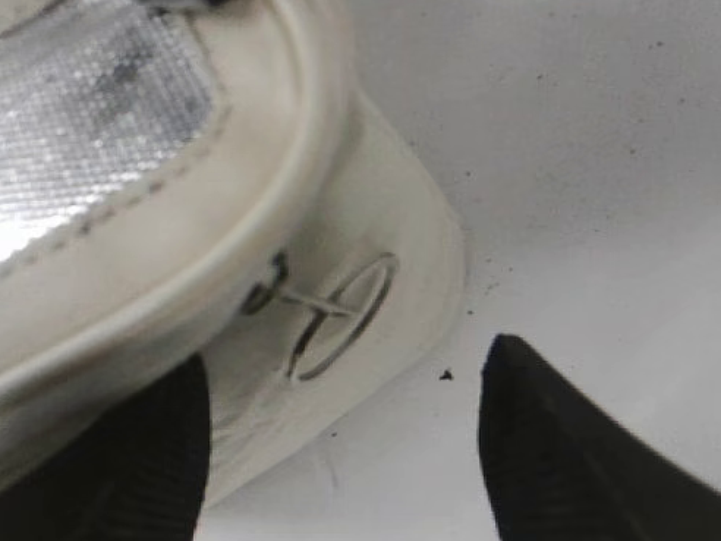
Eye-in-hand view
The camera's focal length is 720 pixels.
Question: For this image, determine the depth of the point at column 204, row 46. Give it in meters.
Answer: 0.094

Question: Okay, the point at column 311, row 31 versus the point at column 540, row 233: which one's closer to the camera?
Answer: point at column 311, row 31

Question: In this image, which is closer: the point at column 421, row 518 or the point at column 518, row 403?
Answer: point at column 518, row 403

Question: dist the point at column 466, row 170 to the point at column 311, row 31? Give it in meters.
Answer: 0.122

Question: Tell me the distance from the viewpoint to the point at column 466, row 170. Give it in meters.
Answer: 0.206

Question: Camera distance of the point at column 430, row 349? Give it in meters.
Answer: 0.200

Question: how far is it the point at column 204, row 46 to the point at column 518, row 403
Give it in meters.
Answer: 0.064

